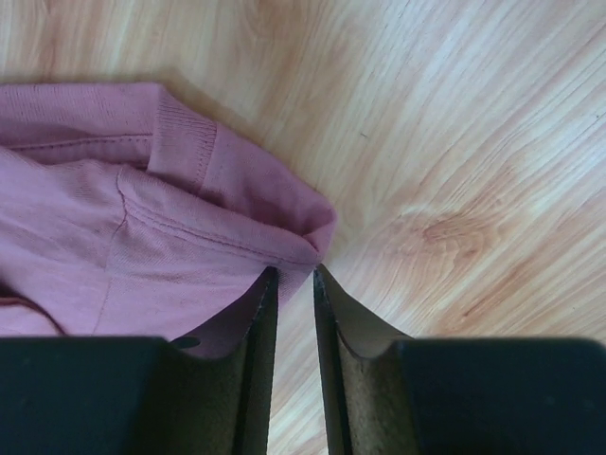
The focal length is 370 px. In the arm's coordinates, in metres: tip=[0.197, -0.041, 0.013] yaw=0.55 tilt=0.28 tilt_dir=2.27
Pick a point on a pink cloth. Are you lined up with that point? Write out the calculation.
Pink cloth: pixel (144, 215)
Where the gripper would land: (296, 276)
Gap right in the image ≈ -0.053 m
Gap up in the image ≈ 0.032 m
Image right, in the arm's axes = (cos(yaw), sin(yaw)) = (cos(0.55), sin(0.55)) = (0.853, 0.523)
Image up, in the arm's axes = (-sin(yaw), cos(yaw)) = (-0.523, 0.853)
Move = gap right * image right + gap up * image up = -0.053 * (0.853, 0.523) + 0.032 * (-0.523, 0.853) = (-0.062, 0.000) m
Target = tip + move = (0.197, -0.041) + (-0.062, 0.000) = (0.135, -0.041) m
Length of the move = sqrt((-0.062)^2 + 0.000^2) = 0.062 m
Lined up (within 0.02 m)? 0.062 >= 0.02, so no
